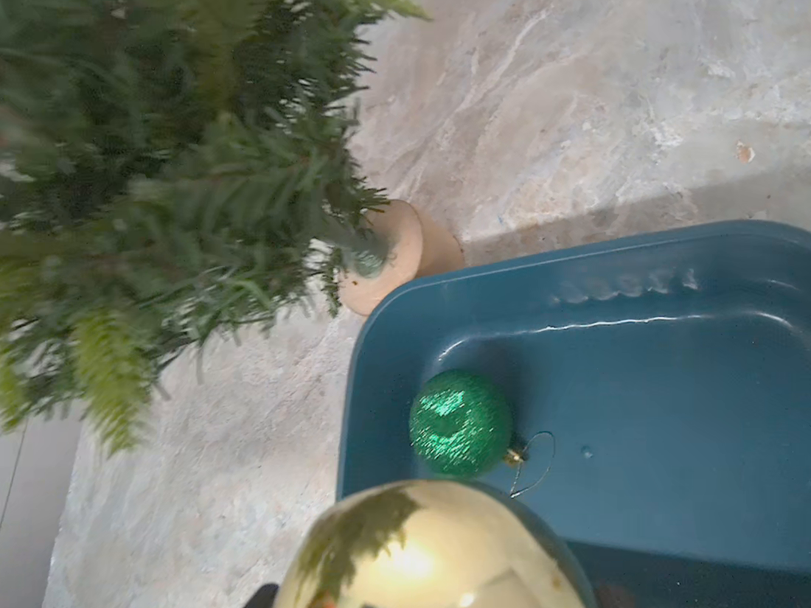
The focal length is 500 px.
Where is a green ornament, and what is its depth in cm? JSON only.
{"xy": [460, 416], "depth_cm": 26.6}
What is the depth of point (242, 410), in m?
0.47
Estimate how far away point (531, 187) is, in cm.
33.0
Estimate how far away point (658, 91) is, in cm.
29.3
